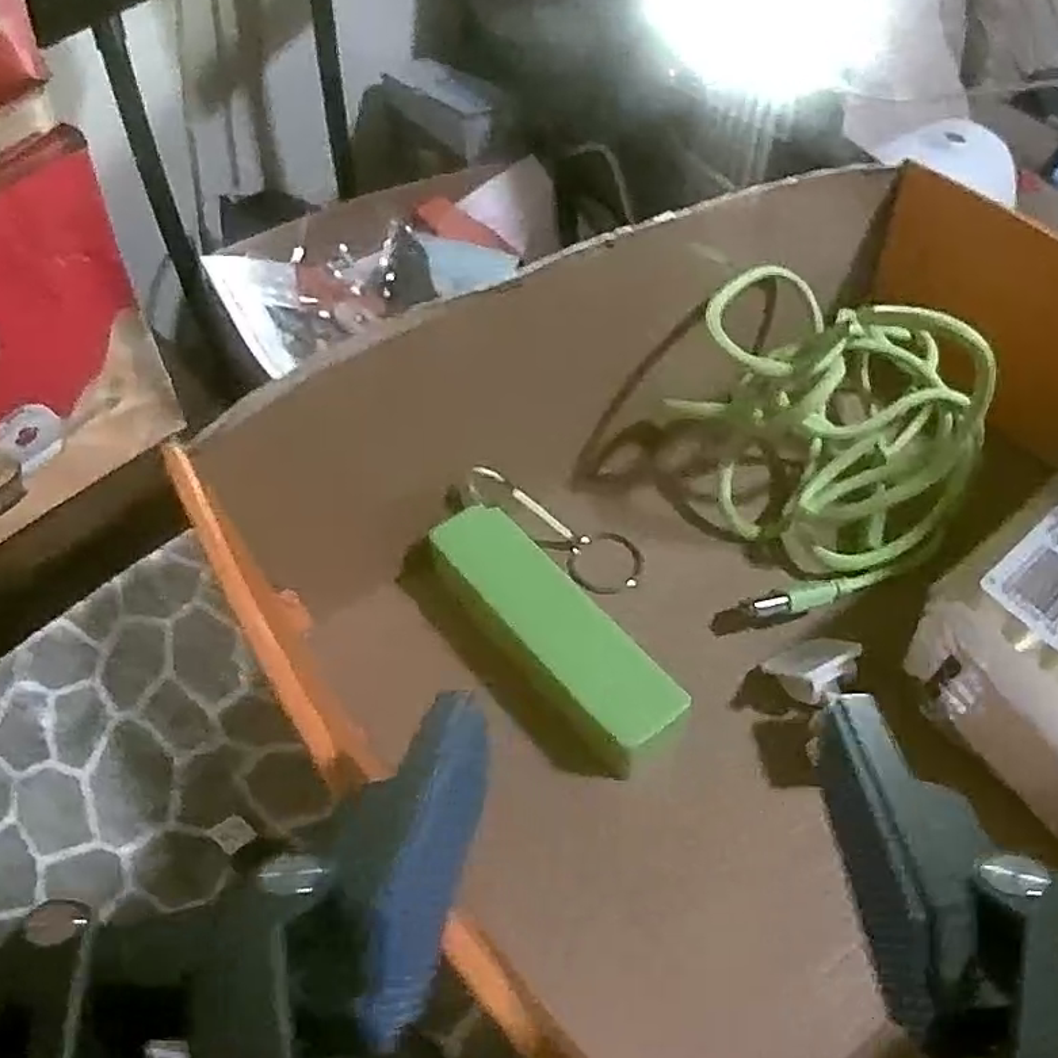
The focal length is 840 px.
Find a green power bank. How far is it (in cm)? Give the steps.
Location: (533, 611)
Edge pixels: (516, 665), (587, 594)
Apparent size = sqrt((587 - 516)^2 + (665 - 594)^2) = 100 px
Physical size: about 3.0 cm
Distance = focal length * physical size / apparent size = 840 * 3.0 / 100 = 25.2 cm
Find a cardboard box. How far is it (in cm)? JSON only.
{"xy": [660, 935], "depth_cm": 20.1}
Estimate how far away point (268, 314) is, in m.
0.586
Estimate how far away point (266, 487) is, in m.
0.213
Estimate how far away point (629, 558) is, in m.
0.286
